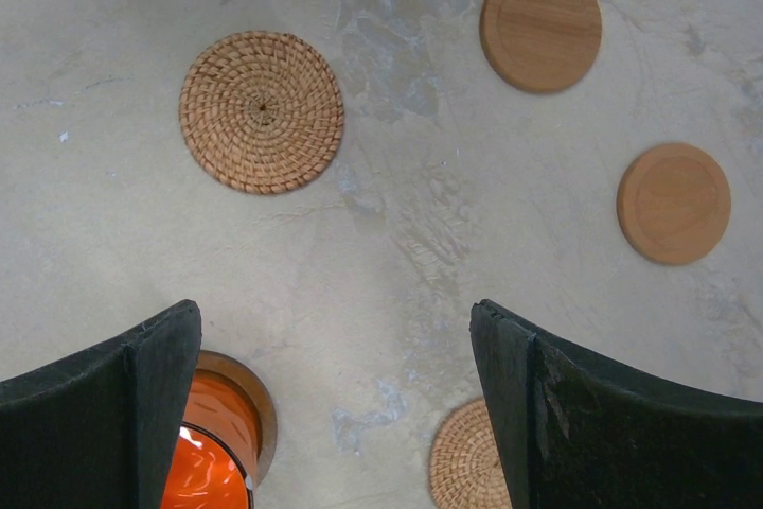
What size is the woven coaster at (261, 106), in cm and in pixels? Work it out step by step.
Physical size ≈ 10.7 cm
Edge pixels: (179, 112), (342, 112)
Apparent size = 342 - 179 = 163 px
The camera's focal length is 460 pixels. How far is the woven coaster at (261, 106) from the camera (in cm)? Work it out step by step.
Distance from the camera = focal length × physical size / apparent size = 460 × 10.7 / 163 = 30.2 cm
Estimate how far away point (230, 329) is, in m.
0.310
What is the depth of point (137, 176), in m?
0.299
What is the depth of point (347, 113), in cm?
31.4
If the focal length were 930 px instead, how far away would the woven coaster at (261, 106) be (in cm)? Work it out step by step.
Distance from the camera = focal length × physical size / apparent size = 930 × 10.7 / 163 = 61.0 cm
